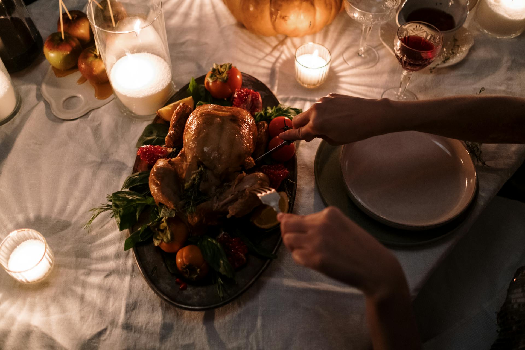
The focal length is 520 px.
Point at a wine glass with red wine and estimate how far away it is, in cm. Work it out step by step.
Pixel: (413, 55)
Endpoints: (396, 99), (425, 22)
Span in the image = √((425 - 396)² + (99 - 22)²) = 82 px
Real span ≈ 13.8 cm
Depth = focal length · real span / span in the image = 520 · 13.8 / 82 = 87.5 cm
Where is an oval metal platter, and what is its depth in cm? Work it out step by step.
Pixel: (247, 274)
Endpoints: (184, 308), (274, 96)
Span in the image = √((274 - 184)² + (308 - 96)²) = 230 px
Real span ≈ 34.3 cm
Depth = focal length · real span / span in the image = 520 · 34.3 / 230 = 77.5 cm
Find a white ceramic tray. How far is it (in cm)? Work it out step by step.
Pixel: (67, 91)
Endpoints: (41, 85), (101, 106)
Span in the image = √((101 - 41)² + (106 - 85)²) = 64 px
Real span ≈ 11.9 cm
Depth = focal length · real span / span in the image = 520 · 11.9 / 64 = 96.7 cm
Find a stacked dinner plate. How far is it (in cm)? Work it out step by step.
Pixel: (400, 181)
Endpoints: (315, 175), (476, 187)
Span in the image = √((476 - 315)² + (187 - 175)²) = 161 px
Real span ≈ 25.9 cm
Depth = focal length · real span / span in the image = 520 · 25.9 / 161 = 83.7 cm
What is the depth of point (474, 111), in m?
0.78
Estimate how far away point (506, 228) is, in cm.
98.6
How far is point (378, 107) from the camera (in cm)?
77.1
